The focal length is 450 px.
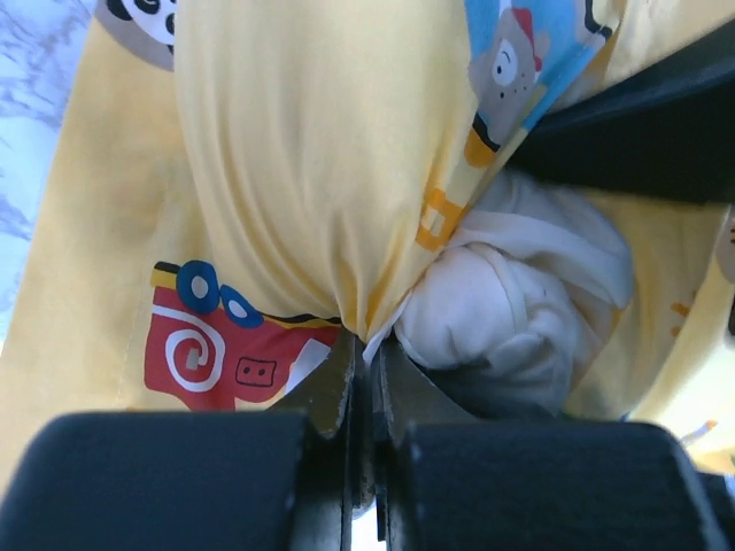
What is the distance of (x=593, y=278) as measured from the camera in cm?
11.9

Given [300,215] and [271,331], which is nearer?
[300,215]

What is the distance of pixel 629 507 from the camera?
3.1cm

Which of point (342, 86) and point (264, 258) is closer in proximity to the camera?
point (342, 86)

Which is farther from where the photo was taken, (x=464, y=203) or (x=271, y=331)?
(x=271, y=331)

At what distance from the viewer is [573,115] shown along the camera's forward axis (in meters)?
0.112

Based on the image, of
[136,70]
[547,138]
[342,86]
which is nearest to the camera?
[342,86]

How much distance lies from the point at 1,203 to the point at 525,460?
0.164m

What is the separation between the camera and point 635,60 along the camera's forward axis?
0.420 ft

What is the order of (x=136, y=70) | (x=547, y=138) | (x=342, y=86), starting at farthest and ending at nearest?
(x=136, y=70) → (x=547, y=138) → (x=342, y=86)

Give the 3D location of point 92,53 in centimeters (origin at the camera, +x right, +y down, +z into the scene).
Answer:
(-9.1, -7.3, 14.5)

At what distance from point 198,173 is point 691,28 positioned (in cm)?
15.3

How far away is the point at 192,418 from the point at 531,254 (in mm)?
98

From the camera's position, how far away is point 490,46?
10.2 cm

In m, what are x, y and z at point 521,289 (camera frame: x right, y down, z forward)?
(0.036, 0.003, 0.111)

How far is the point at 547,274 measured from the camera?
4.57 inches

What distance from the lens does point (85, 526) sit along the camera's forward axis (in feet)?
0.102

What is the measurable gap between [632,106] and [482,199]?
0.040 metres

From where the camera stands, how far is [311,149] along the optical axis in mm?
102

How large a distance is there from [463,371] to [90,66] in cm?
15.0

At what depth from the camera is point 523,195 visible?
12.7cm

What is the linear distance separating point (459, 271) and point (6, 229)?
0.135 meters

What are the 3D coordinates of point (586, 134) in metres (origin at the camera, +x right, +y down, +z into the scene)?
(0.053, -0.036, 0.113)
